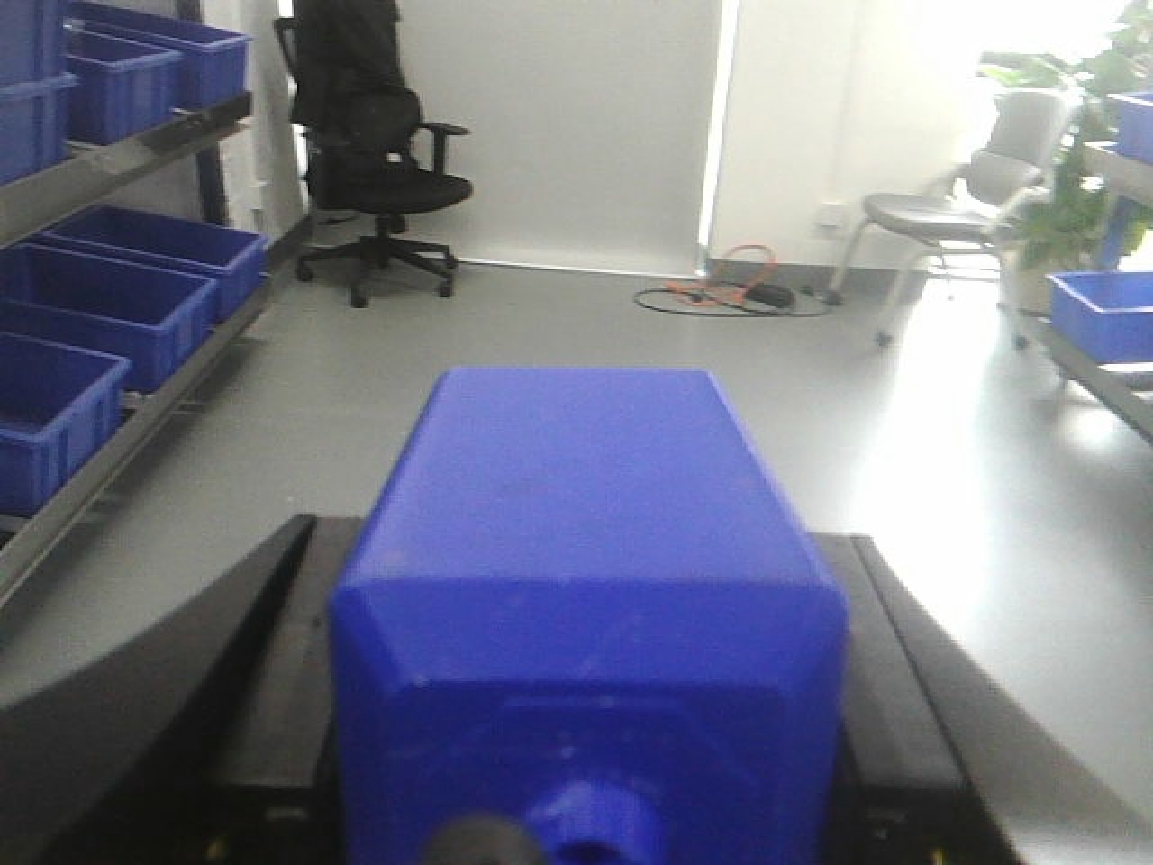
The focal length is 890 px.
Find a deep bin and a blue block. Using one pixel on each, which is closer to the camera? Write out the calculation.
Deep bin: pixel (137, 298), depth: about 219.5 cm
Blue block: pixel (590, 617), depth: about 7.4 cm
Comparison: 7.4 < 219.5
Answer: blue block
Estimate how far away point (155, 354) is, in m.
1.894
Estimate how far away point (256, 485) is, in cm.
206.8
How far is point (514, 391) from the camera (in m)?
0.116
